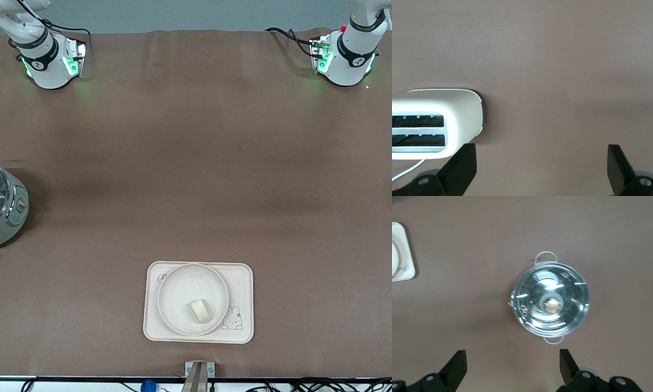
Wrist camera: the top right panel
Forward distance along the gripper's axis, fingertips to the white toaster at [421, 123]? 330 millimeters
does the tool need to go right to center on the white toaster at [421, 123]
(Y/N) N
